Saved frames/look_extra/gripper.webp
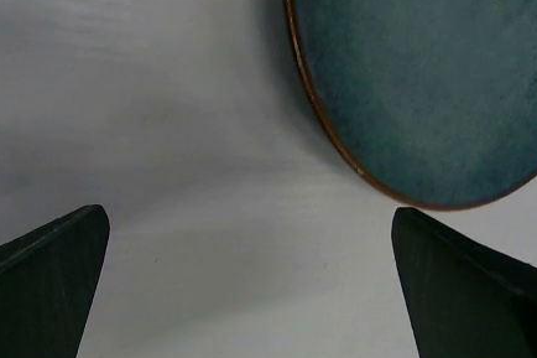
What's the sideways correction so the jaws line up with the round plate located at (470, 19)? 10.1 cm to the right.
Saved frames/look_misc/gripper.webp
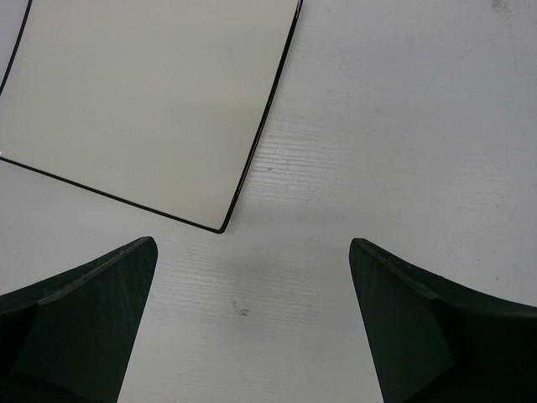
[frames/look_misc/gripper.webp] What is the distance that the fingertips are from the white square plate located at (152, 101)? 19.8 cm.
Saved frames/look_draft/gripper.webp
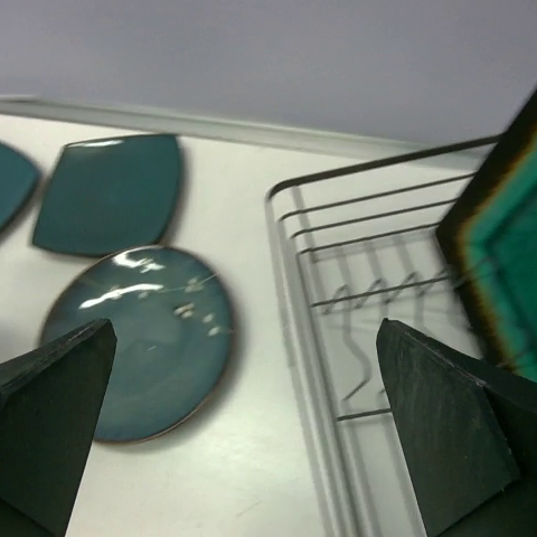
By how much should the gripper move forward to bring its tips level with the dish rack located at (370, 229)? 26.2 cm.
